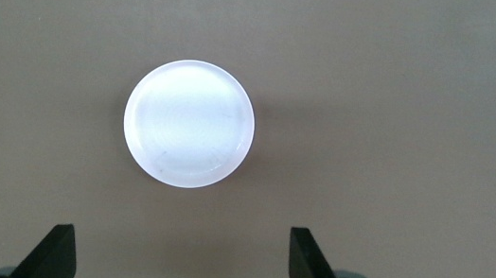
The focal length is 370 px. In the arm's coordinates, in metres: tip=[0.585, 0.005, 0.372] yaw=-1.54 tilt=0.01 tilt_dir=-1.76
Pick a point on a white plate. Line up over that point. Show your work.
White plate: at (189, 122)
Spot straight below the gripper: (197, 113)
Error right in the picture ≈ -0.010 m
Error up in the picture ≈ -0.013 m
Picture right, in the arm's axes = (cos(yaw), sin(yaw)) = (cos(-1.54), sin(-1.54)) = (0.031, -1.000)
Picture up, in the arm's axes = (-sin(yaw), cos(yaw)) = (1.000, 0.031)
Move = error right * picture right + error up * picture up = -0.010 * (0.031, -1.000) + (-0.013) * (1.000, 0.031) = (-0.013, 0.010) m
Target = tip + move = (0.585, 0.005) + (-0.013, 0.010) = (0.572, 0.015) m
Distance to move = sqrt((-0.013)^2 + 0.010^2) = 0.016 m
Already lined up (within 0.02 m)? 0.016 < 0.02, so yes
